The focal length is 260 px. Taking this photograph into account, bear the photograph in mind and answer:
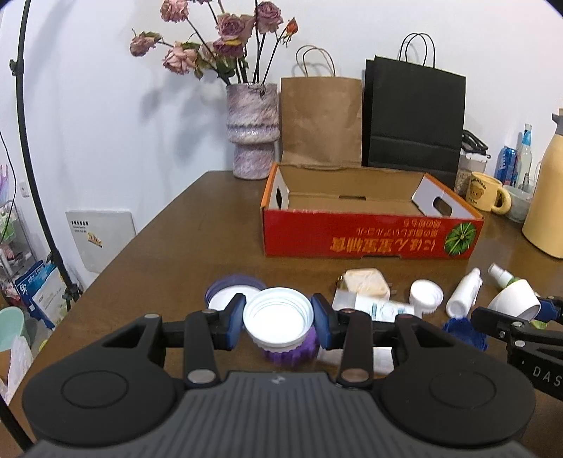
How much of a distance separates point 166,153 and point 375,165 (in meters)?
0.61

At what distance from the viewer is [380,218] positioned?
0.31 metres

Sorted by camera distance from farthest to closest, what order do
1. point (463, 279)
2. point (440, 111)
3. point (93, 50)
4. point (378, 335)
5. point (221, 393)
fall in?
point (93, 50) → point (440, 111) → point (463, 279) → point (378, 335) → point (221, 393)

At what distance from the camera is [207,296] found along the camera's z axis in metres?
0.26

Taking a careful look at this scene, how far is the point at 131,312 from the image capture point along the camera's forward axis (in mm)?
252

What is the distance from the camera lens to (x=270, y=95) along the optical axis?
548 millimetres

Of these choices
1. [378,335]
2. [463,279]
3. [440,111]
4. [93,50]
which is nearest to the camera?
[378,335]

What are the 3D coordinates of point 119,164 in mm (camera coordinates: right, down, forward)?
(-559, -247, 775)

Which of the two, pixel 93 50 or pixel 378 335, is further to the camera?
pixel 93 50

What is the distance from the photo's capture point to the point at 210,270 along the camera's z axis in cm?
32.5

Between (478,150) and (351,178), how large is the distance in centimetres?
39.6

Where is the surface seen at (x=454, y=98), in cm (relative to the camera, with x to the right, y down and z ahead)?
(42.6, -33.3, 47.2)

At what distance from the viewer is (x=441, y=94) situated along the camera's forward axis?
0.48 m

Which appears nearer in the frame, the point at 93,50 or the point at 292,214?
the point at 292,214

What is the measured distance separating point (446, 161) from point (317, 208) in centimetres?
38.1

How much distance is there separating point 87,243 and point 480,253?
135.9 cm

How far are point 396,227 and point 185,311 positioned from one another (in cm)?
27.2

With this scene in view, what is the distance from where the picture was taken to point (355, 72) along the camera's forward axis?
578mm

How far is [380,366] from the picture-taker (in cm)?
17.8

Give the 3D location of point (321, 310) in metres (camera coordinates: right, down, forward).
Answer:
(0.020, 0.035, 0.120)

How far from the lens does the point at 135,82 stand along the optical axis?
633 millimetres

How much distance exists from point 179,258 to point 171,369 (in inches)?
7.07

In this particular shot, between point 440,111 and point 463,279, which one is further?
point 440,111
